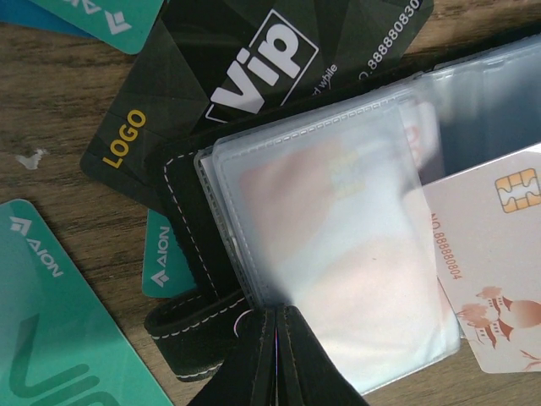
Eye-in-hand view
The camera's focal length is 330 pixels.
For this image, determine the depth of the spot at 271,249.
The distance between the lens and the spot at 271,249 is 8.5 centimeters.
Tell me the distance from the viewpoint to the spot at 140,85.
The camera depth at the spot at 140,85 is 7.7 centimeters.
How much distance separates the camera from the spot at 344,196?
The spot at 344,196 has a depth from the camera of 8.4 centimeters.
